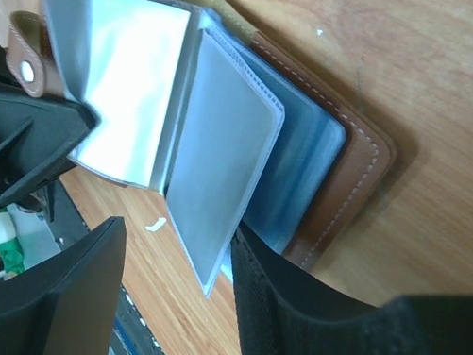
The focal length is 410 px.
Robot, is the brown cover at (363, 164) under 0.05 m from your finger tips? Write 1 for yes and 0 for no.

0

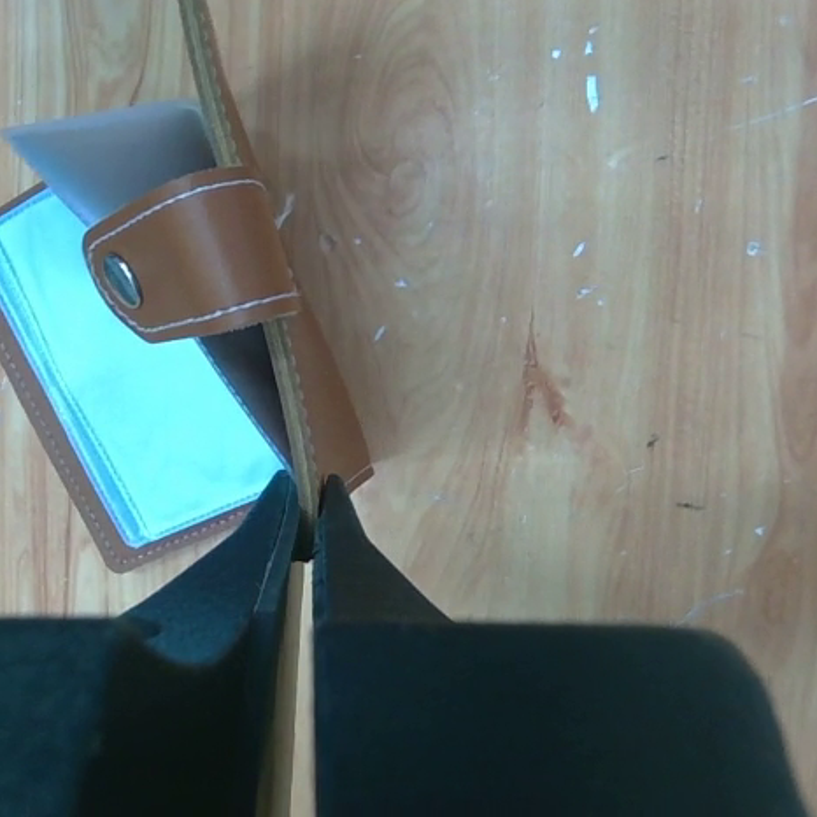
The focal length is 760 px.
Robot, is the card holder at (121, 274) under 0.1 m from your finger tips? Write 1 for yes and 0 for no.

1

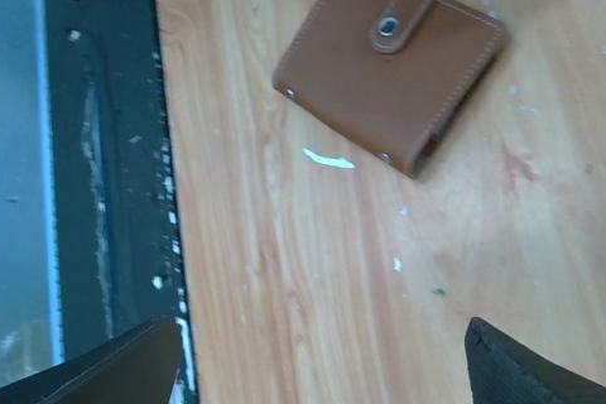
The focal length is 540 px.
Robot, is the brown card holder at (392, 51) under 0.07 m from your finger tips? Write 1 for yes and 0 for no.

0

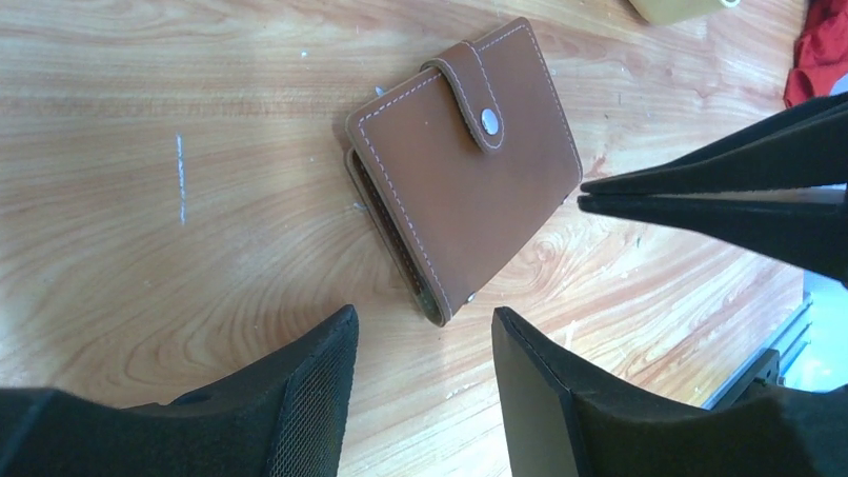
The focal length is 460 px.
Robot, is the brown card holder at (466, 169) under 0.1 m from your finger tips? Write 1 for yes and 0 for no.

1

